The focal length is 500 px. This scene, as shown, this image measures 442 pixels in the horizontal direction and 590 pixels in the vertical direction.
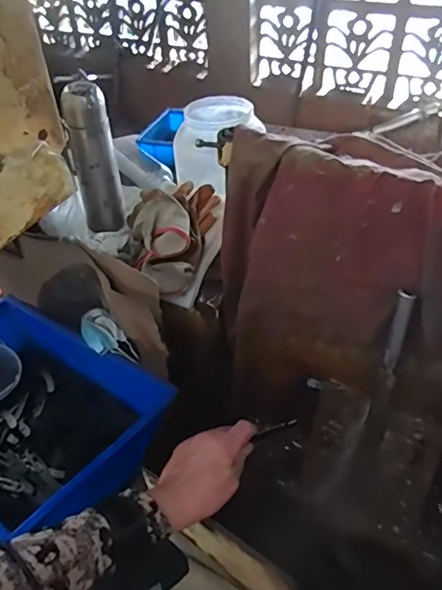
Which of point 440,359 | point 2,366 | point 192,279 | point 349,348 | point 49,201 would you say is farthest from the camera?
point 2,366

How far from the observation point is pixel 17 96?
0.552 metres

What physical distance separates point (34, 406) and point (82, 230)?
13.50 inches

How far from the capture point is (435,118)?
7.342 ft

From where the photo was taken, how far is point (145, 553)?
1.431 feet

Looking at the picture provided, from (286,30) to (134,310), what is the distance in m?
2.235

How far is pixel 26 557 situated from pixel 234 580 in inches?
11.94

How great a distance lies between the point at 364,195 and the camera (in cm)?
57.8

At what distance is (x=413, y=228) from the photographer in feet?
1.818

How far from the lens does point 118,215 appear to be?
829 millimetres

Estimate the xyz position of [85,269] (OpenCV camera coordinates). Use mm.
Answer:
(-215, -42, 784)

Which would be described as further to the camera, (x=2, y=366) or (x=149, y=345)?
(x=2, y=366)

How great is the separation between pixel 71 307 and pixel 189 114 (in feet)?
1.282

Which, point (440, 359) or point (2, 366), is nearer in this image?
point (440, 359)

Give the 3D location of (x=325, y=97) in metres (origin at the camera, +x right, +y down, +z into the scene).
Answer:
(0.532, -1.017, 2.520)

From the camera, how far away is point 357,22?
2241 mm

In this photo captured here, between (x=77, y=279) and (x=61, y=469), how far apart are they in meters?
0.294

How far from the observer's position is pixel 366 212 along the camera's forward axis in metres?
0.575

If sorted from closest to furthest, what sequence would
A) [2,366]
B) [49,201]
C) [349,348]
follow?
[349,348], [49,201], [2,366]

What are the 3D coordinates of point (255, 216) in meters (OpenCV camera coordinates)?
(0.044, -0.103, 0.643)

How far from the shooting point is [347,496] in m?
0.664

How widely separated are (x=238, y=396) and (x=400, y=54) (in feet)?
6.874
